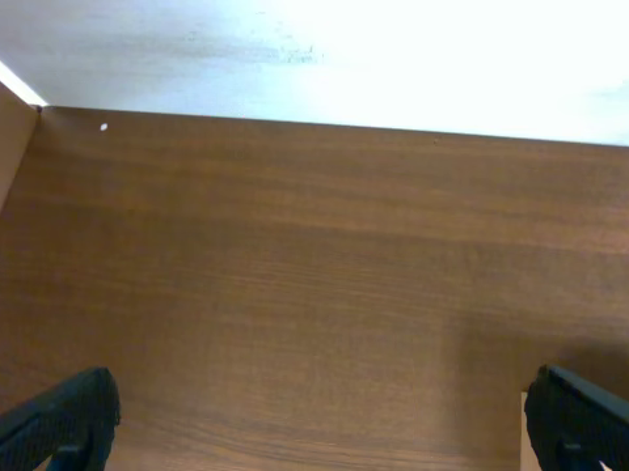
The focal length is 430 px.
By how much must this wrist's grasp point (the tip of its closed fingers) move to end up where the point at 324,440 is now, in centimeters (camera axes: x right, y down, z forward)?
(0.8, 18.7, 36.1)

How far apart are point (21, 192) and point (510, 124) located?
659 millimetres

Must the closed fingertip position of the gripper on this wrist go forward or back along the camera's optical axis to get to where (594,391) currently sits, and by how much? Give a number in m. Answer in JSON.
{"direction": "back", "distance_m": 0.020}

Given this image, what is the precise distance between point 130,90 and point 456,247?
0.475 meters

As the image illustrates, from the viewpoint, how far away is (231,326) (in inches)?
19.93

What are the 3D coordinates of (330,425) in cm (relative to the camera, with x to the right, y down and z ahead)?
(1.8, 20.7, 46.0)

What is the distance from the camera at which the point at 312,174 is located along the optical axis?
0.564m

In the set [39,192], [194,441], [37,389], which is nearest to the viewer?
[194,441]

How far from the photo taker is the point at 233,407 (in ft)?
1.559

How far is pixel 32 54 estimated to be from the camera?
1.752ft

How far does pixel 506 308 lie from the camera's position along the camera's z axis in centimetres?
48.5

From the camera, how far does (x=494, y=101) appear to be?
0.495 m

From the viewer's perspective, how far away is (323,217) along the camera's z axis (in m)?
0.543

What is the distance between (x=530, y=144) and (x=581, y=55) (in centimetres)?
15.6

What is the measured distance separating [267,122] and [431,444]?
452mm

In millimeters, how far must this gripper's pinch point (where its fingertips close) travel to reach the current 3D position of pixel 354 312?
411

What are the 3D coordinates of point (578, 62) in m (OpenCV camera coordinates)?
(0.268, -0.176, 0.418)

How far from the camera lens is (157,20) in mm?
447

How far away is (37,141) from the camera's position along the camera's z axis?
2.036ft

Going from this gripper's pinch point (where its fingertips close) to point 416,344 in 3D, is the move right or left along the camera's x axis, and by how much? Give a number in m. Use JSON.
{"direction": "right", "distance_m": 0.114}

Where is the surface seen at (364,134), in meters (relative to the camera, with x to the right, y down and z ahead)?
(0.069, -0.138, 0.579)

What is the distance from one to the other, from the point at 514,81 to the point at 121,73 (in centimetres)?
47.3

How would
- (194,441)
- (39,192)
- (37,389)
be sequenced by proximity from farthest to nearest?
(39,192) → (37,389) → (194,441)

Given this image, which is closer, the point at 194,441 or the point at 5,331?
the point at 194,441

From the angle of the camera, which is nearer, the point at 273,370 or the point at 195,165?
the point at 273,370

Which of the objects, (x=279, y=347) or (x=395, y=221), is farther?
(x=395, y=221)

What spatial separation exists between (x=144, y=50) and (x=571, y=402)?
0.544 meters
